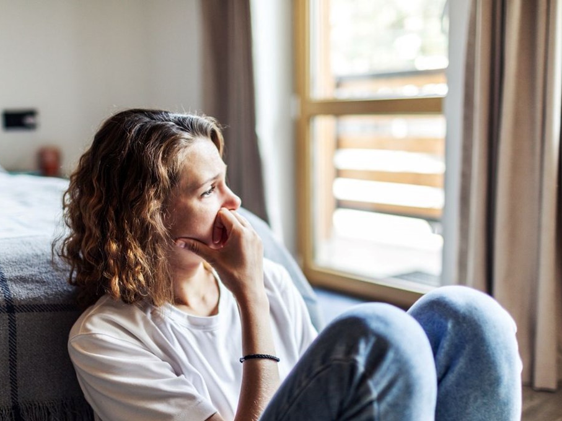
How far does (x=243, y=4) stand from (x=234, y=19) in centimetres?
9

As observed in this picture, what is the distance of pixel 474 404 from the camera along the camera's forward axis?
2.86ft

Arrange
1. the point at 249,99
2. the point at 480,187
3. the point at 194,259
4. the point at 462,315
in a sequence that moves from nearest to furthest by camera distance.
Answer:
the point at 462,315, the point at 194,259, the point at 480,187, the point at 249,99

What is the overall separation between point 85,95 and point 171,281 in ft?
8.74

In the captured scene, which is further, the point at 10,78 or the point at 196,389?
the point at 10,78

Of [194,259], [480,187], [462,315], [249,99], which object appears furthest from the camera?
[249,99]

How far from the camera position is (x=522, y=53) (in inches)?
77.0

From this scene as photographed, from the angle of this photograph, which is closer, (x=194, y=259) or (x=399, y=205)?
(x=194, y=259)

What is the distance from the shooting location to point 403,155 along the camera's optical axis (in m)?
3.14

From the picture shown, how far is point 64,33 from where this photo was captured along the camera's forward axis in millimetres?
3329

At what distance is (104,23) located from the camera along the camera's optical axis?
3.47 meters

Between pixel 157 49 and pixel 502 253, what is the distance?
2.34 meters

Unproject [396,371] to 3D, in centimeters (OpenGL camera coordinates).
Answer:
(14, -19, -75)

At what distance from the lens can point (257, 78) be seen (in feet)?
10.0

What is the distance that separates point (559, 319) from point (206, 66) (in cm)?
205

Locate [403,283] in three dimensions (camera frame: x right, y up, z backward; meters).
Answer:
(0.56, -0.33, -2.95)

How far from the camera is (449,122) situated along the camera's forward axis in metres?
2.38

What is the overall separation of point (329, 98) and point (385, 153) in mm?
412

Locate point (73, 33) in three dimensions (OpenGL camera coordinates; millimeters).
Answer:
(-1119, 954, -3362)

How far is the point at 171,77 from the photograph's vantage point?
3.57 m

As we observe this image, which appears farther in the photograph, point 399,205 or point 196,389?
point 399,205

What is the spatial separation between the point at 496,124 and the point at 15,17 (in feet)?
7.95

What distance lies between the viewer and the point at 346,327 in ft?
2.50
